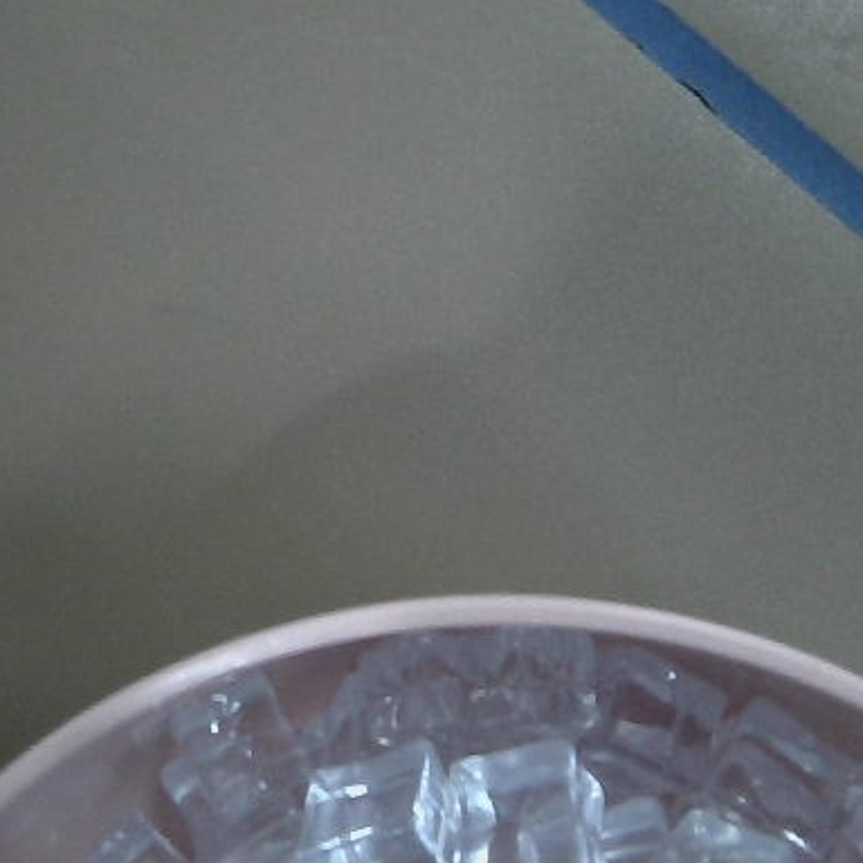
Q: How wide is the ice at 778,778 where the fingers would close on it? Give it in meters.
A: 0.025
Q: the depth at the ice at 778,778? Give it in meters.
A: 0.177
